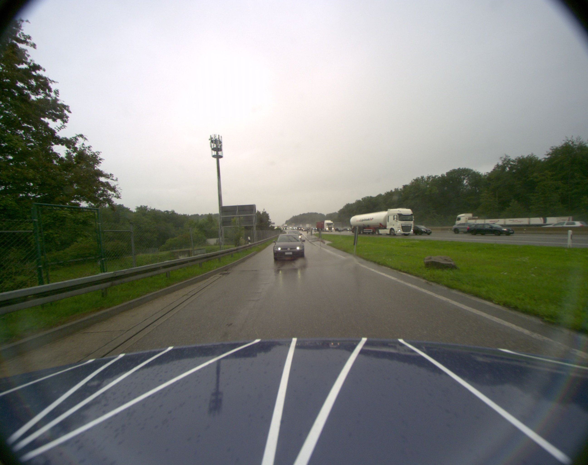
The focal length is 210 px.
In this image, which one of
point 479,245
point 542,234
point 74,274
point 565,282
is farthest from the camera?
point 74,274

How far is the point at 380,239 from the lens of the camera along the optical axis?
24.3 metres

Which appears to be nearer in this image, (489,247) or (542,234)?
(489,247)

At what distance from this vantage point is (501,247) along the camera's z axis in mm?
13026

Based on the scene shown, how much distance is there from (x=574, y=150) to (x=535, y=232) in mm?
73206

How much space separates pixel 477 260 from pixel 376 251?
4.81 metres

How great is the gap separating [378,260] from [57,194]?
1213 cm

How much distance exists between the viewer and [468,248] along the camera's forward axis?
13826mm

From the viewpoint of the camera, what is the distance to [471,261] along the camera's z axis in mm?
9309

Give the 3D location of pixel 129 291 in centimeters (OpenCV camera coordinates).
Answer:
(-443, 152, 553)

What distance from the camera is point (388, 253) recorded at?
39.8ft

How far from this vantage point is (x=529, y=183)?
76599 mm

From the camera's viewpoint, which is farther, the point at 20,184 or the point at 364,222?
the point at 364,222

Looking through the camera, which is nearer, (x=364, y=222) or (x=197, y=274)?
(x=197, y=274)

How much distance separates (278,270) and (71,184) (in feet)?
24.1

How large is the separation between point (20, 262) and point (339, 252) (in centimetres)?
1575

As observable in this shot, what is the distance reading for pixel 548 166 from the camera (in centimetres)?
7124

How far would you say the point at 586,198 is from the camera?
5226cm

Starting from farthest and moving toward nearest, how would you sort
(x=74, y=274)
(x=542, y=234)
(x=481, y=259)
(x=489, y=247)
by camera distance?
1. (x=74, y=274)
2. (x=542, y=234)
3. (x=489, y=247)
4. (x=481, y=259)

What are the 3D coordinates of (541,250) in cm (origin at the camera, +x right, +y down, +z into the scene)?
(1326, 85, 1111)

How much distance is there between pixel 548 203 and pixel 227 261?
286ft

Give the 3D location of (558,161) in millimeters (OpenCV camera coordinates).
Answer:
(84023, -23464, 65947)

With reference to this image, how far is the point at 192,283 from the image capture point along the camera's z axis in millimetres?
6589
